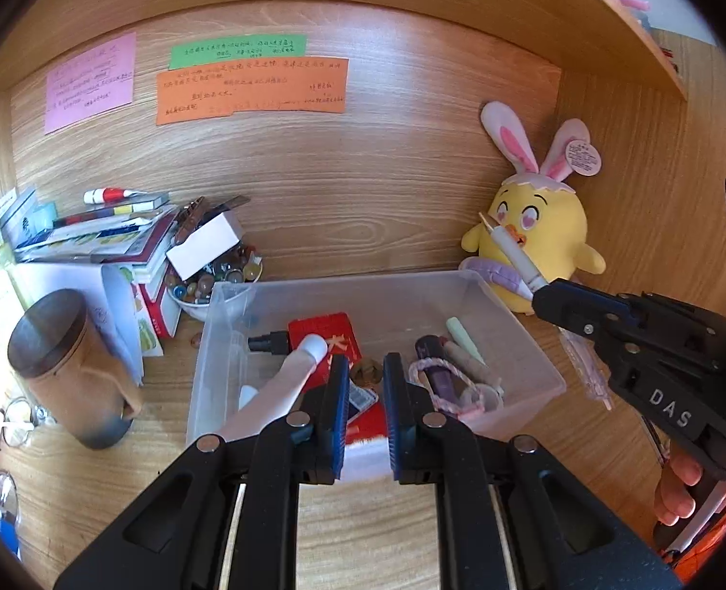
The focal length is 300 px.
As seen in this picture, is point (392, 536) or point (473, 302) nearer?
point (392, 536)

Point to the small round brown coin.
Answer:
[366, 372]

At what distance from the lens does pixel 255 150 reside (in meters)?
0.28

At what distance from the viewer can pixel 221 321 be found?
22.9 cm

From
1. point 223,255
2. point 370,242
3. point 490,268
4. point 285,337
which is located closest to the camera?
point 285,337

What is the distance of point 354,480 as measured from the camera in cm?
18.7

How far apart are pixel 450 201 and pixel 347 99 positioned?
19.5cm

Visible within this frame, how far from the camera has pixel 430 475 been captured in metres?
0.07

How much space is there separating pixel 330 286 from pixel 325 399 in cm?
17.3

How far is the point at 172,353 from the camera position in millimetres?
259

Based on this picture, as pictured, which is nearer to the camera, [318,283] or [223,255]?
[318,283]

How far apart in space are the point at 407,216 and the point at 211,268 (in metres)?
0.25

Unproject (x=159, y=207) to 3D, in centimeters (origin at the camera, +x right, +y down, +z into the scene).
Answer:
(-20.7, -8.7, 23.8)

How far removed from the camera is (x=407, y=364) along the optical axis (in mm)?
283

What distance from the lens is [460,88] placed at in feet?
0.92

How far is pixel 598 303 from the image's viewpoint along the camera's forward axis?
10.9 cm

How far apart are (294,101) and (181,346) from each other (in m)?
0.28

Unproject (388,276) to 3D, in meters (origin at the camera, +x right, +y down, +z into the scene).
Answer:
(0.023, -0.017, 0.271)

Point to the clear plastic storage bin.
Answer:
(518, 331)
